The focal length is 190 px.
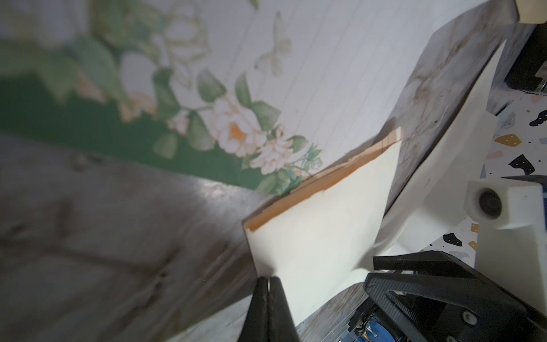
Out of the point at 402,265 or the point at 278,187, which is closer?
the point at 278,187

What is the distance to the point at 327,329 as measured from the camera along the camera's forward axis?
0.886 feet

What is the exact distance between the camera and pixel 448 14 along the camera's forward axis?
3.30 inches

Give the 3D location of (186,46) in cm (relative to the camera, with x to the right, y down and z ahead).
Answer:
(-1.6, -2.3, 3.6)

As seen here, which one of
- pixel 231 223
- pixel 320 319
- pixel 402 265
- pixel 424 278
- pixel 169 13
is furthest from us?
pixel 320 319

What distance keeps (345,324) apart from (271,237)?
403mm

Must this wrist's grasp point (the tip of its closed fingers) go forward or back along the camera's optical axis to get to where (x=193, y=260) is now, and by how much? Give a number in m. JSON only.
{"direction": "back", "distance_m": 0.034}

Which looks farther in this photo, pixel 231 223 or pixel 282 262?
pixel 282 262

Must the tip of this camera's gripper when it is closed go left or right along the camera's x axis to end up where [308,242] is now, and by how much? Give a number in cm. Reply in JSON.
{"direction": "right", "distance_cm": 2.0}

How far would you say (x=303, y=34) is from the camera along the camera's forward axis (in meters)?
0.05

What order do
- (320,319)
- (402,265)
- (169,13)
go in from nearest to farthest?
(169,13) < (402,265) < (320,319)

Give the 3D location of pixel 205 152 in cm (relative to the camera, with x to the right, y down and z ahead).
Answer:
(-1.6, -0.6, 4.8)

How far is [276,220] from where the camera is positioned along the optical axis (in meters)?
0.07

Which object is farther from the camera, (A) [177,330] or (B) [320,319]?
(B) [320,319]

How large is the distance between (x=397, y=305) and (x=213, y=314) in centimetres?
14.3

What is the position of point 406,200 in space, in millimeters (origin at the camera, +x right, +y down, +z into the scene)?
(136, 21, 191)

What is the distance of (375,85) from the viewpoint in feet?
0.25

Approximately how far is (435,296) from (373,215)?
6.4cm

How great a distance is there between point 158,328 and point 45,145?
6.5 centimetres

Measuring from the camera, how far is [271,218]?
0.07m

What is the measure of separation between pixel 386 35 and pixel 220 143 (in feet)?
0.22

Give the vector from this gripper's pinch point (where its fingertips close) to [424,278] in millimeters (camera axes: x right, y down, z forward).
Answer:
(112, 18, 44)

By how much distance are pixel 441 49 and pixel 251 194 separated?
0.12 m

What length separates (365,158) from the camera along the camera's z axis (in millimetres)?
96

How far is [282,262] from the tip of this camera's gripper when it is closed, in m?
0.01

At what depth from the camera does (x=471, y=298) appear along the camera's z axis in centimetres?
12.3

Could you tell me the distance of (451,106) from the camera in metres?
0.15
